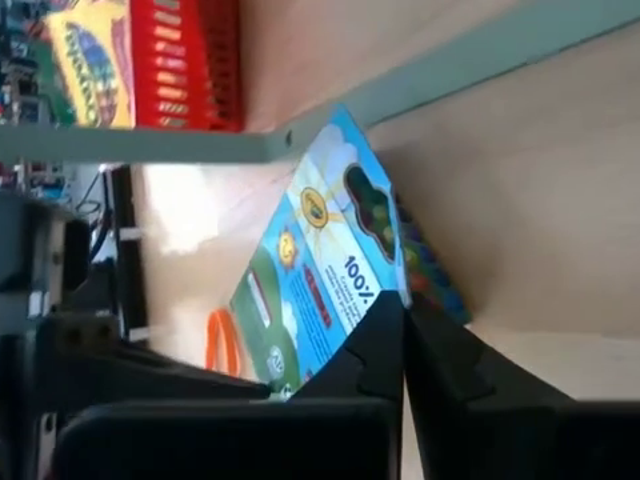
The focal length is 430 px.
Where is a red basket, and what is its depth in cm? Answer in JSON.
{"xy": [187, 84], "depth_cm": 23.2}
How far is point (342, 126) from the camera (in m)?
0.127
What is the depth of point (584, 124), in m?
0.099
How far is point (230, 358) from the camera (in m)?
0.275
